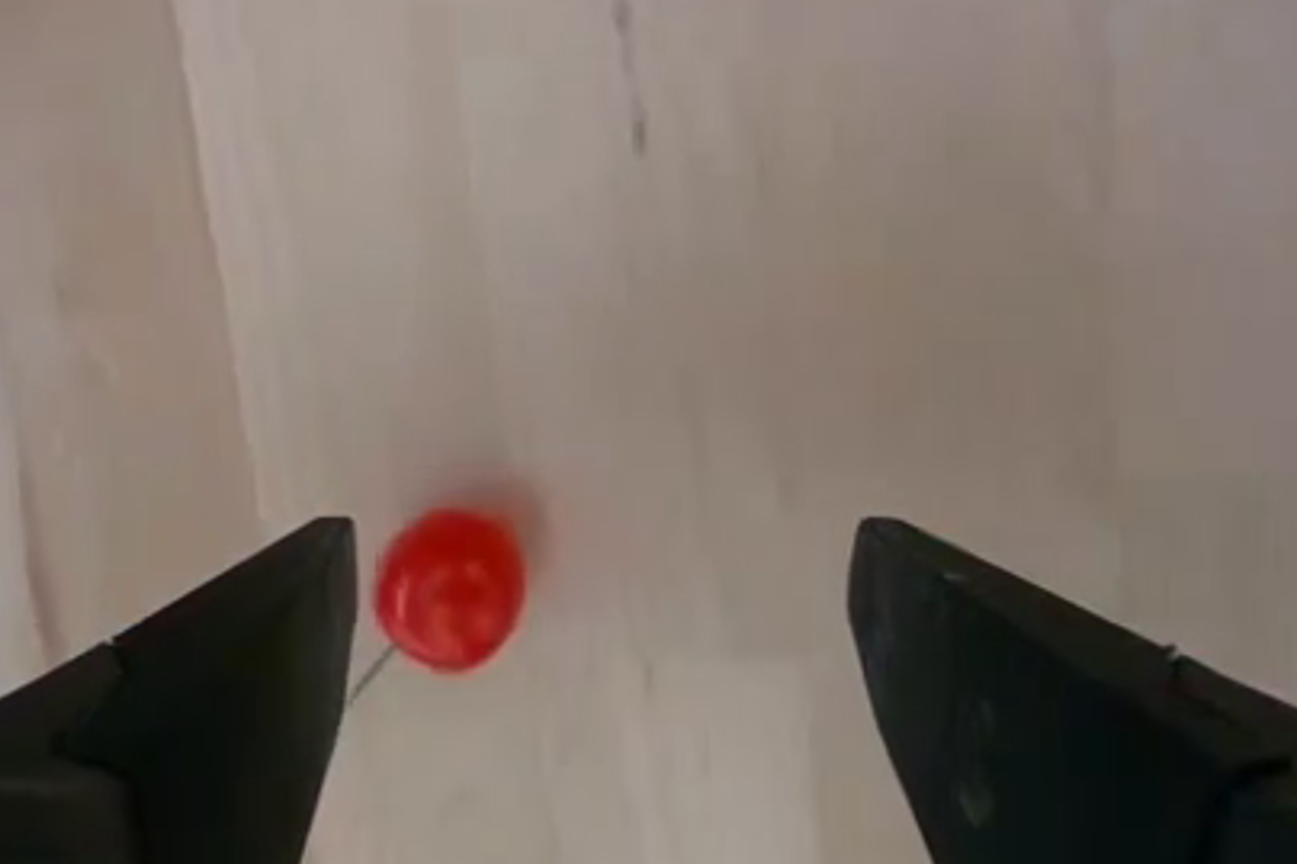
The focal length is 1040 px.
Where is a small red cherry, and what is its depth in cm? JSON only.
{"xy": [454, 576], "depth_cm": 15.4}
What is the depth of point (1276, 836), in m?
0.054
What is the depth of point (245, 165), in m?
0.166
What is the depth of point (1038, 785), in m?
0.074
